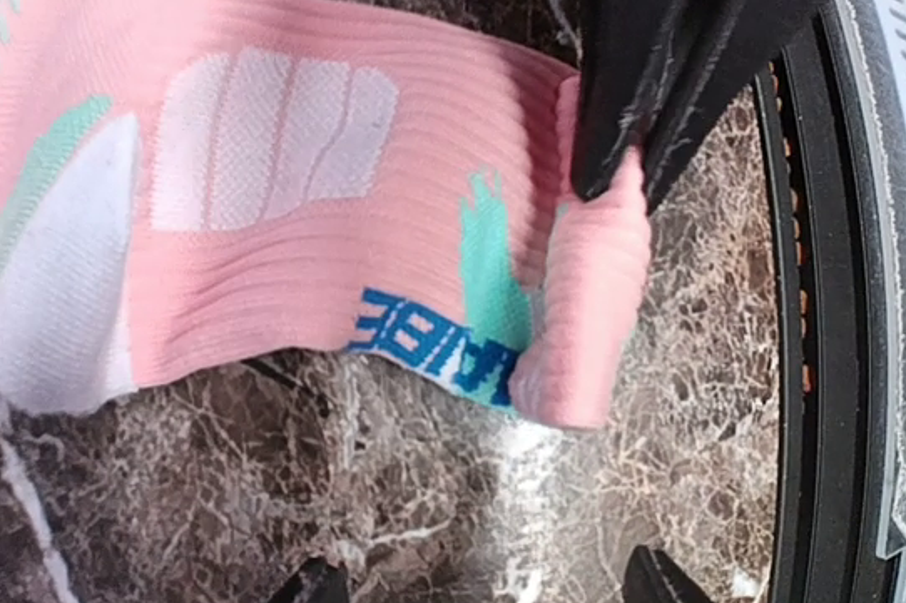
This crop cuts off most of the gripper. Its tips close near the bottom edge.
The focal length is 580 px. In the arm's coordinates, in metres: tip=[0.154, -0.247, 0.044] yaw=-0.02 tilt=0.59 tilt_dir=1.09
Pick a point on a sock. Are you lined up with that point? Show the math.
Sock: at (208, 176)
Going straight down, the gripper lands at: (444, 525)
Error right in the picture ≈ -0.052 m
Error up in the picture ≈ 0.078 m
Picture right, in the arm's axes = (cos(yaw), sin(yaw)) = (cos(-0.02), sin(-0.02)) = (1.000, -0.020)
Picture up, in the arm's axes = (-sin(yaw), cos(yaw)) = (0.020, 1.000)
Move = error right * picture right + error up * picture up = -0.052 * (1.000, -0.020) + 0.078 * (0.020, 1.000) = (-0.050, 0.079) m
Goal = tip + move = (0.154, -0.247) + (-0.050, 0.079) = (0.104, -0.168) m
Distance to move = sqrt((-0.050)^2 + 0.079^2) = 0.093 m
Lined up (within 0.02 m)? 0.093 >= 0.02, so no
